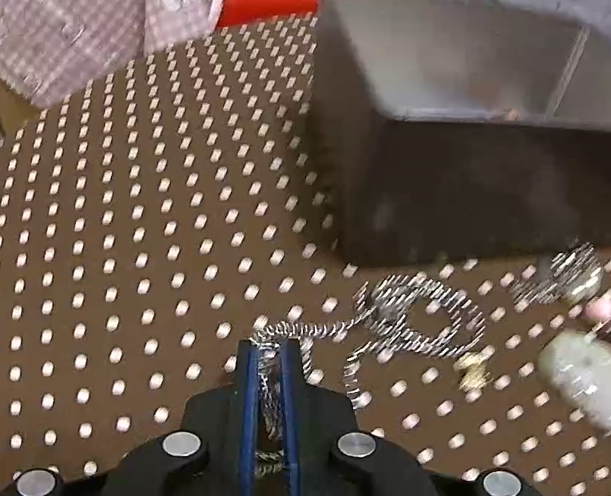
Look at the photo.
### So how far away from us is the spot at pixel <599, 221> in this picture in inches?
6.5 inches

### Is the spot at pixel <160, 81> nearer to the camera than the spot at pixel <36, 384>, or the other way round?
the spot at pixel <36, 384>

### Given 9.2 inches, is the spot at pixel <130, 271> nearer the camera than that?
yes

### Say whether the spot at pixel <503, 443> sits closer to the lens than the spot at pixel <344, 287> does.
yes

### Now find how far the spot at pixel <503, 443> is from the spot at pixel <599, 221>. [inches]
3.9 inches

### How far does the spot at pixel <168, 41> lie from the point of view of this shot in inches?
28.5 inches

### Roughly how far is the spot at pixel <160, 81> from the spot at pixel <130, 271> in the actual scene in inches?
4.8 inches

